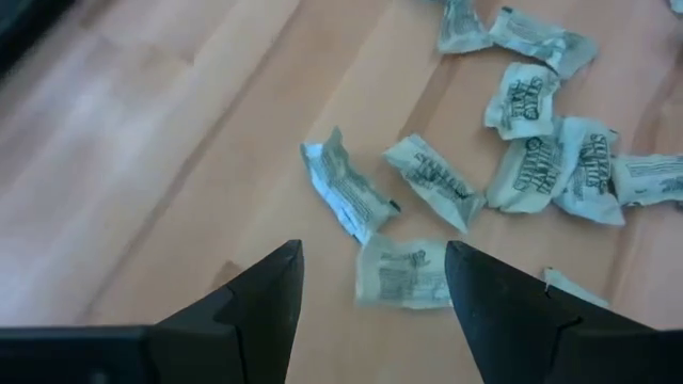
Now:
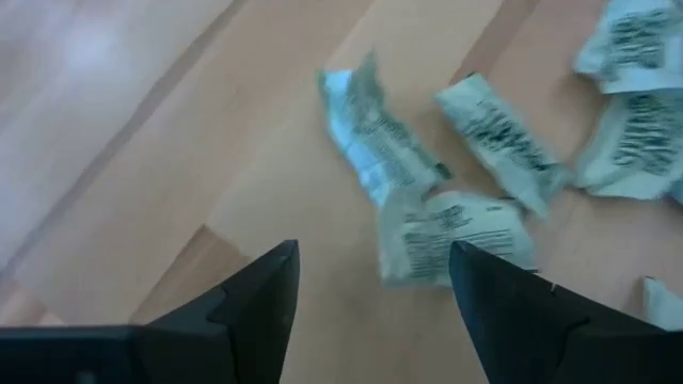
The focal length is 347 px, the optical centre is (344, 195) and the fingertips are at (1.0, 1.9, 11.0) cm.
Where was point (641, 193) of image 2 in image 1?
[534, 208]
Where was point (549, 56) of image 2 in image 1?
[466, 114]
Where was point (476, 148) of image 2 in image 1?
[416, 187]
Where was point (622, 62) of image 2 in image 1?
[514, 116]
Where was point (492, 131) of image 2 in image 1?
[426, 175]
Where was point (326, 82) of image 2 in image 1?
[306, 152]
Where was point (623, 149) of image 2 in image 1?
[521, 178]
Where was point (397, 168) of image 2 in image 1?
[361, 206]
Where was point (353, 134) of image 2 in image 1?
[329, 186]
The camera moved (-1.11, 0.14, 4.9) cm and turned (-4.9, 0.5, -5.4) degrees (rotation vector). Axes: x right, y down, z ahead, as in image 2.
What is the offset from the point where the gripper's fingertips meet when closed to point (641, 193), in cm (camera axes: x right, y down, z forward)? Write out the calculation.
In image 1: (534, 208)
Lens distortion: small
Without the rotation = (534, 208) rotated by (4.9, -0.5, 5.4) degrees = (529, 196)
Shift in x = 529 - 641 = -112 px
Pixels from centre = 529 - 344 = 185 px
Depth = (focal length * move right - pixels from centre * move ahead) / shift = (347 * (-1.11) - 185 * 4.9) / (-112) = (-385.17 - 906.5) / (-112) = -1291.67 / (-112) = 11.5 cm
Right of the camera: about 10.0 cm
Down from the camera: about -0.1 cm
From the fingertips = (right, down, depth) - fingertips = (10.0, -0.1, 11.5) - (1.0, 1.9, 11.0) = (9.0, -2.0, 0.5) cm
Between the fingers? no
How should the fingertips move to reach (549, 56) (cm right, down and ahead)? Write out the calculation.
In image 1: (466, 114)
Lens distortion: small
Without the rotation = (466, 114) rotated by (4.9, -0.5, 5.4) degrees = (474, 94)
Shift in x = 474 - 549 = -75 px
Pixels from centre = 474 - 344 = 130 px
Depth = (focal length * move right - pixels from centre * move ahead) / shift = (347 * (-1.11) - 130 * 4.9) / (-75) = (-385.17 - 637) / (-75) = -1022.17 / (-75) = 13.6 cm
Right of the camera = (x - centre x) * depth / focal length = (549 - 344) * 13.6 / 347 = 8.0 cm
Down from the camera = (y - centre y) * depth / focal length = (56 - 195) * 13.6 / 347 = -5.4 cm
From the fingertips = (right, down, depth) - fingertips = (8.0, -5.4, 13.6) - (1.0, 1.9, 11.0) = (7.0, -7.3, 2.6) cm
Between the fingers? no
